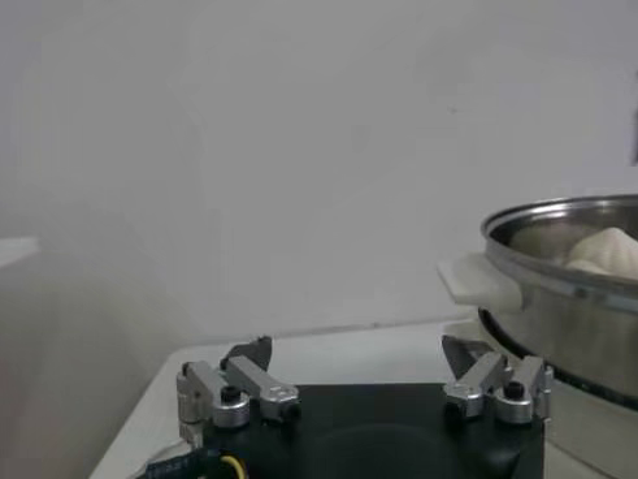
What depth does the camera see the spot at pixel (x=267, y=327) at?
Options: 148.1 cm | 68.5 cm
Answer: 68.5 cm
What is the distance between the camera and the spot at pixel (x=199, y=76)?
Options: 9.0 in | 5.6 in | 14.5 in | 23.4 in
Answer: 23.4 in
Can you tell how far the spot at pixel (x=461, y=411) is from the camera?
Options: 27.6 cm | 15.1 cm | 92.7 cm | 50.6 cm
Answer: 15.1 cm
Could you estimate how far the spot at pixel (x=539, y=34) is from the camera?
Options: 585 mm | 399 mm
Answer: 585 mm
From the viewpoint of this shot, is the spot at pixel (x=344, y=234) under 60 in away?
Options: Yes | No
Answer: Yes
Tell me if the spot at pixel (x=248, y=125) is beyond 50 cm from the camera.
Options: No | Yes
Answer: Yes
